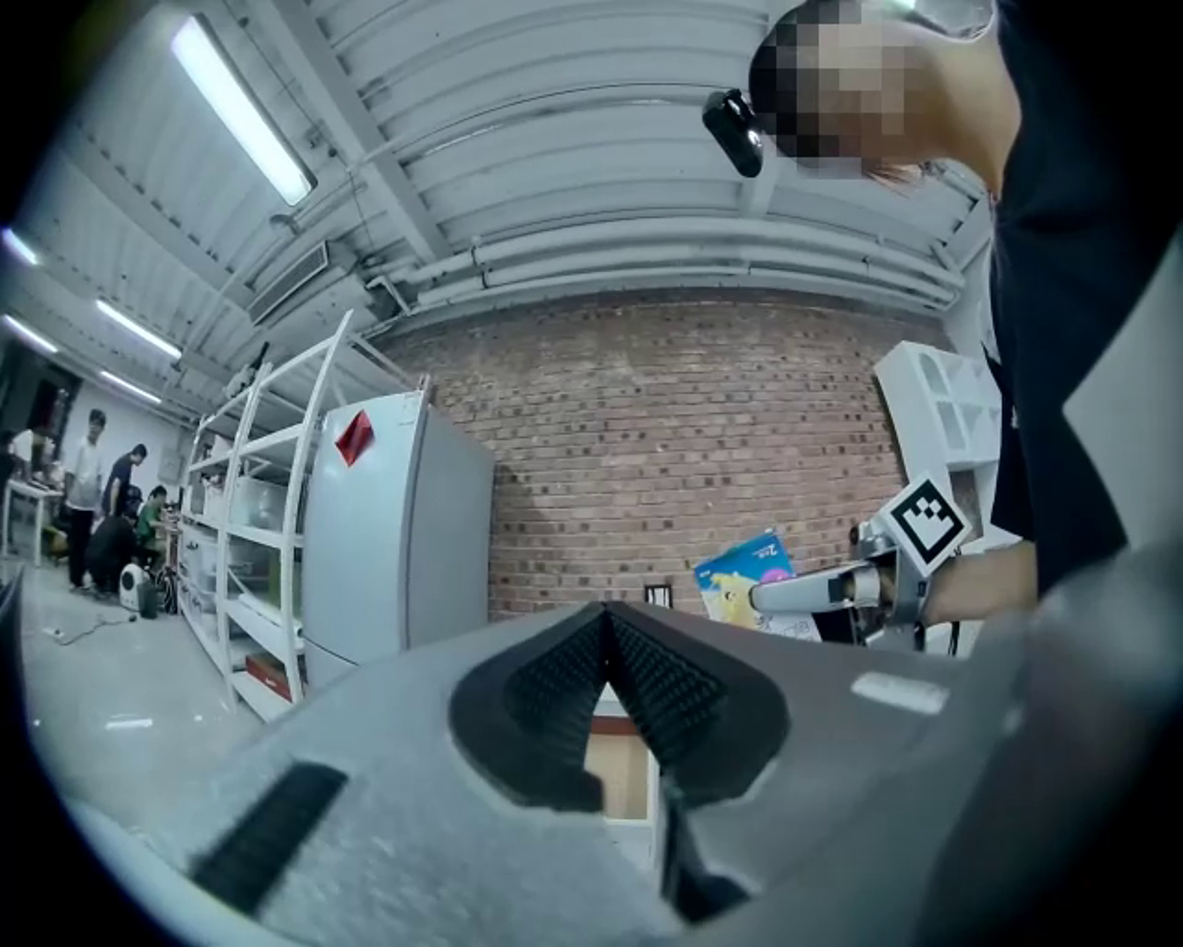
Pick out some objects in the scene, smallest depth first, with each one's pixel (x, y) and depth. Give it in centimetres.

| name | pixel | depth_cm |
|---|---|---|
| white refrigerator | [398, 515] | 66.3 |
| red paper | [359, 433] | 72.3 |

